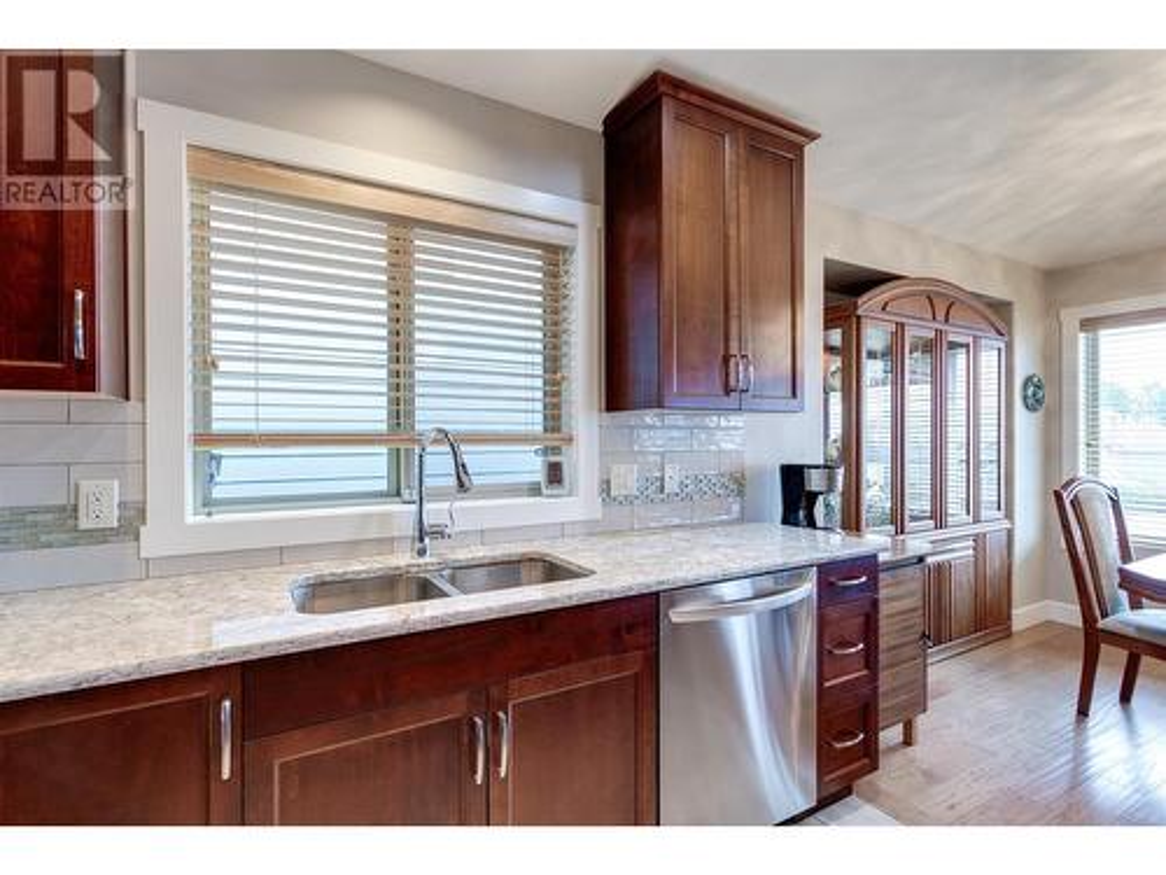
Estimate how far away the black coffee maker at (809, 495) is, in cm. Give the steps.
Edges: (810, 463), (810, 528)
Actual span ≈ 27.8 cm
Apparent span = 528 - 463 = 65 px
Focal length ≈ 580 px
Depth = focal length × actual span / apparent span = 580 × 27.8 / 65 = 248.1 cm
